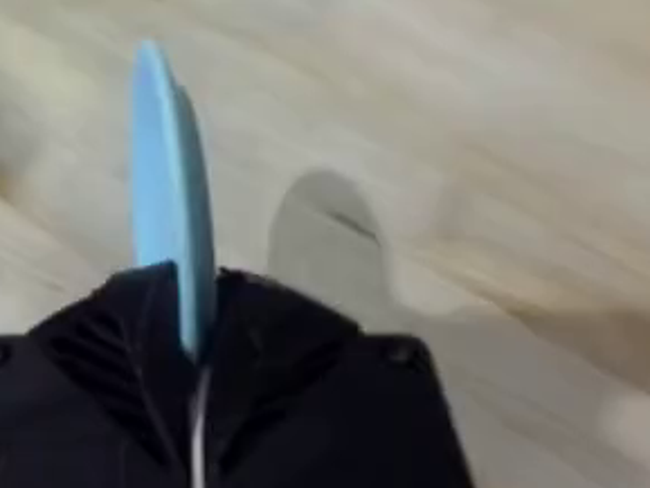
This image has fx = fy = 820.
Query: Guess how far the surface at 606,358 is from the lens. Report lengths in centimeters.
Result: 41.6
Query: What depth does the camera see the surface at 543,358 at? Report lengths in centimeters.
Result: 41.9
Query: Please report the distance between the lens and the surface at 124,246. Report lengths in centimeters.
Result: 44.1
